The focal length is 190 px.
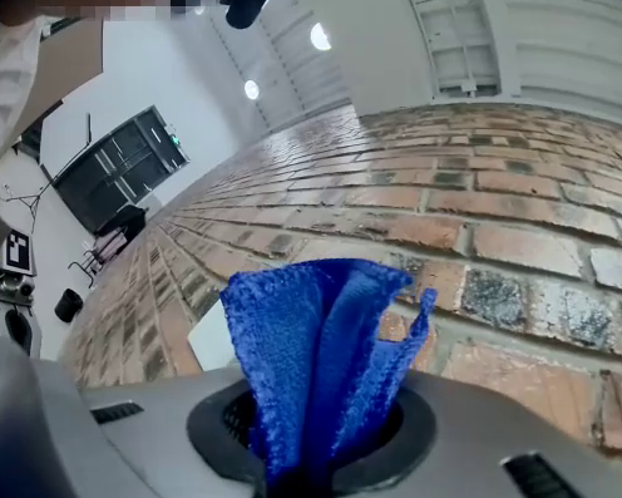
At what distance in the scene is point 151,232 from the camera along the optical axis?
1.243 meters

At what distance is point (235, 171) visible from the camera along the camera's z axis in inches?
47.14

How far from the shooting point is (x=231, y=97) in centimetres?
367.8

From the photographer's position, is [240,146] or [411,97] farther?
[240,146]

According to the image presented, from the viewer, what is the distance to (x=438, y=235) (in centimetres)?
16.1

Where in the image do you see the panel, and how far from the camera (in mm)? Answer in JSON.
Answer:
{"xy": [206, 334], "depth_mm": 188}

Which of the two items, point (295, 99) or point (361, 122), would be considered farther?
point (295, 99)

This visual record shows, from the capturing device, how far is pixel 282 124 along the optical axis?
3790 millimetres

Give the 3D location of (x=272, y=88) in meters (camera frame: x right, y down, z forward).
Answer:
(-0.837, -3.323, 3.295)

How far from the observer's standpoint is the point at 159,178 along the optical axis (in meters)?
3.400

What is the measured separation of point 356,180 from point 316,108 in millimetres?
3811

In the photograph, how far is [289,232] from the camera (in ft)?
0.933

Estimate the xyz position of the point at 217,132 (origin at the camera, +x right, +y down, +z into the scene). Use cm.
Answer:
(-215.4, -267.2, 380.9)

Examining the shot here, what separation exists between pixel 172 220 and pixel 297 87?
3.588 metres

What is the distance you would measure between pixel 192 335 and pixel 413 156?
1.462 ft

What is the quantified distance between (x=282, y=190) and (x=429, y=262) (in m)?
0.376

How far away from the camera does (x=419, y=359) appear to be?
0.098m

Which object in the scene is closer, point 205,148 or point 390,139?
point 390,139

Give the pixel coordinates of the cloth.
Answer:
(312,348)
